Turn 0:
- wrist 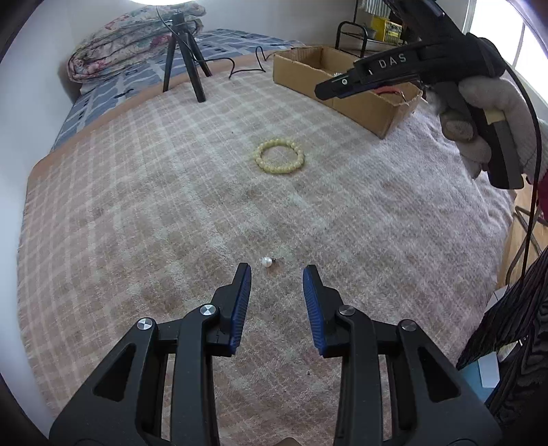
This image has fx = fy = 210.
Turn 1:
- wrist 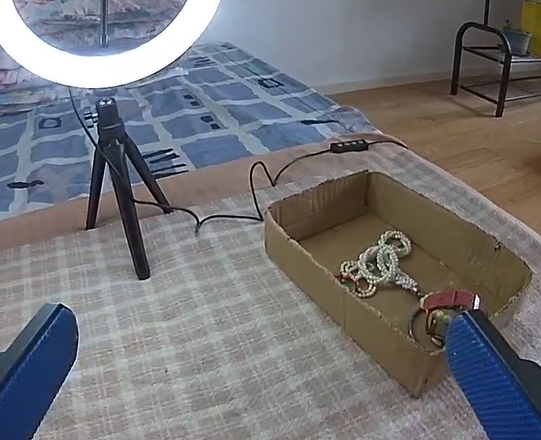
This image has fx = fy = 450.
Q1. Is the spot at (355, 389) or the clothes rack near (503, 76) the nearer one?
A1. the spot at (355, 389)

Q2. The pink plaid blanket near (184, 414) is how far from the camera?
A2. 34.4 cm

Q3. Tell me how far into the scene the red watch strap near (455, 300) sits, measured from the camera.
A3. 36.1 cm

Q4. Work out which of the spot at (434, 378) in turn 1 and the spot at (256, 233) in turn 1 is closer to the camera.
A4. the spot at (434, 378) in turn 1

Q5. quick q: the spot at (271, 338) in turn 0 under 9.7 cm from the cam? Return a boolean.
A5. false

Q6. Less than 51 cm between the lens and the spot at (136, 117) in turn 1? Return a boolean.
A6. false

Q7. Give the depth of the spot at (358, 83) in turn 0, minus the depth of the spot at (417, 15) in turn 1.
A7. -181.9 cm

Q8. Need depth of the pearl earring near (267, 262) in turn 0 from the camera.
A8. 17.7 cm

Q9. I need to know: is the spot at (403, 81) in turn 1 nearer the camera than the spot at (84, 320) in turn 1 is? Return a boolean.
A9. false

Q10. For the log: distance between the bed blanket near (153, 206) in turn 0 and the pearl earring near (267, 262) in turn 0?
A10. 14.3 cm

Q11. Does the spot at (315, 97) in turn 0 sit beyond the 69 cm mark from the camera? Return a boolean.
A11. false

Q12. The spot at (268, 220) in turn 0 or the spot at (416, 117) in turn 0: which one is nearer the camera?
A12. the spot at (268, 220) in turn 0

